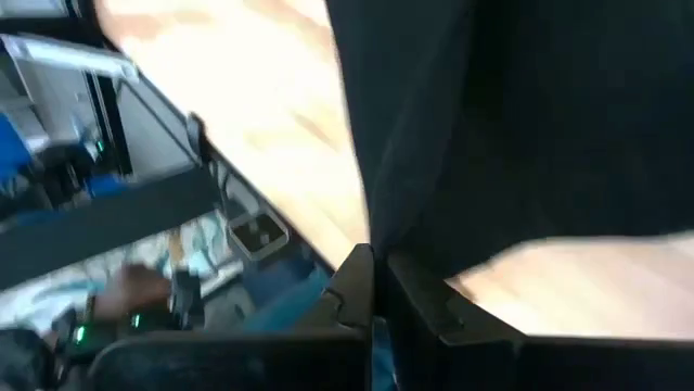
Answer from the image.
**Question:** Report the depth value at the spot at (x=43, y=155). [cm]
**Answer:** About 56.5 centimetres.

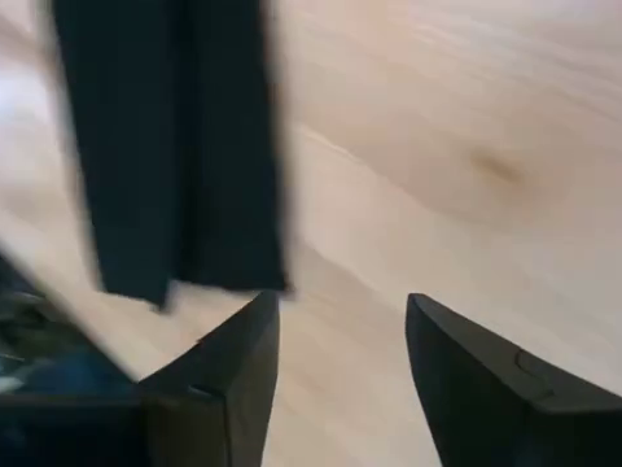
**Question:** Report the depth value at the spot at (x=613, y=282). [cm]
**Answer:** About 13.5 centimetres.

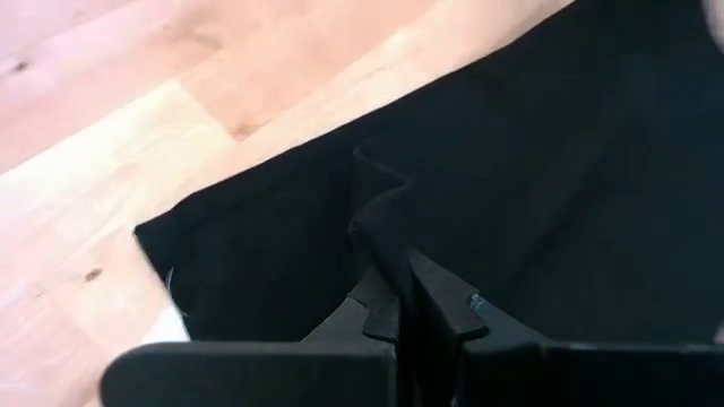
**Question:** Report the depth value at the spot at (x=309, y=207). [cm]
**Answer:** About 18.7 centimetres.

